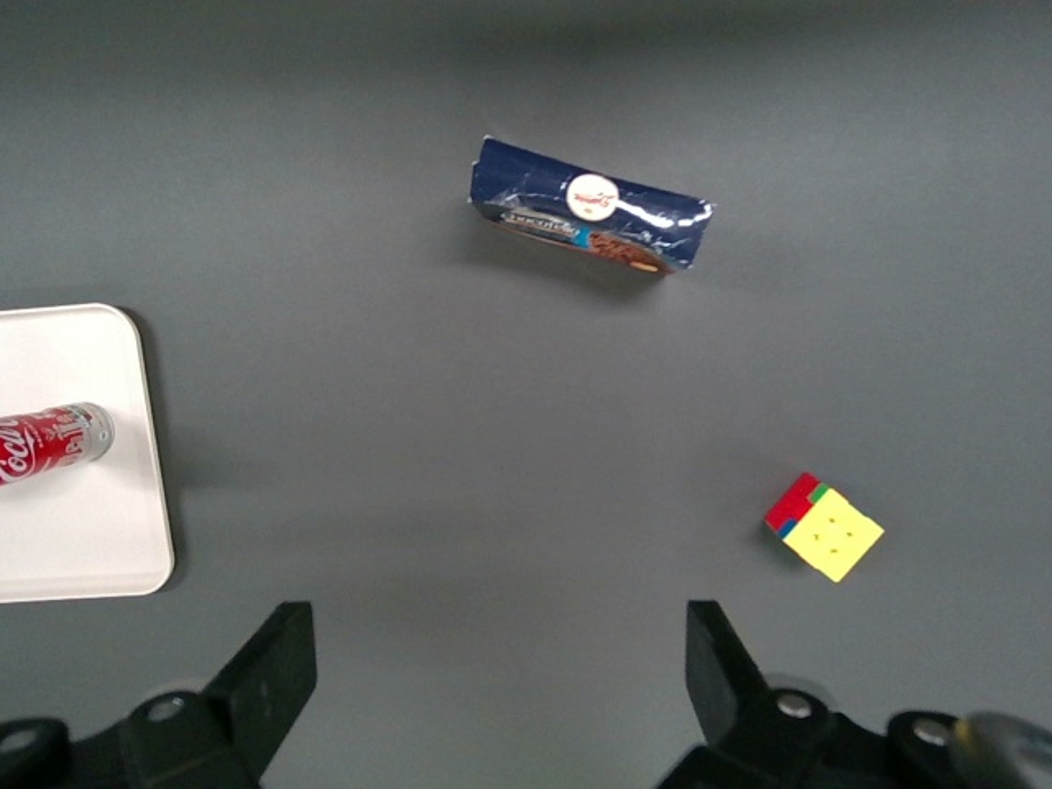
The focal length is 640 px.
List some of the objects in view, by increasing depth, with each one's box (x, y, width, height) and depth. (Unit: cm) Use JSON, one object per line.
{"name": "blue cookie package", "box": [470, 136, 243, 139], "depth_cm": 41.5}
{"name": "red soda can", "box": [0, 403, 113, 84], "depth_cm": 47.4}
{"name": "yellow toy block", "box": [782, 488, 101, 94], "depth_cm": 49.8}
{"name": "white tray", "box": [0, 304, 174, 299], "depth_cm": 57.6}

